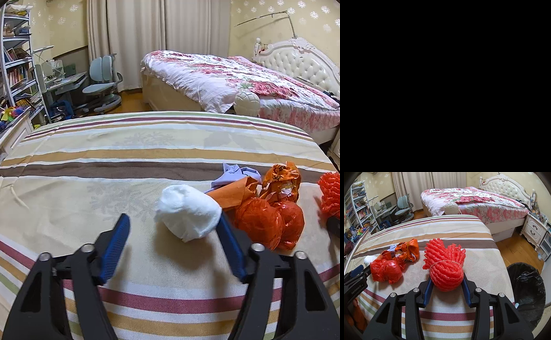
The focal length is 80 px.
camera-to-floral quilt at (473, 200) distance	480 mm
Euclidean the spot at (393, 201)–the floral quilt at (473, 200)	2662 mm
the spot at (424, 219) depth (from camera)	296 mm
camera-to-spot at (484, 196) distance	641 mm
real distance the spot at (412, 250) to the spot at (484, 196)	953 mm
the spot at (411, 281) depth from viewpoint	127 mm
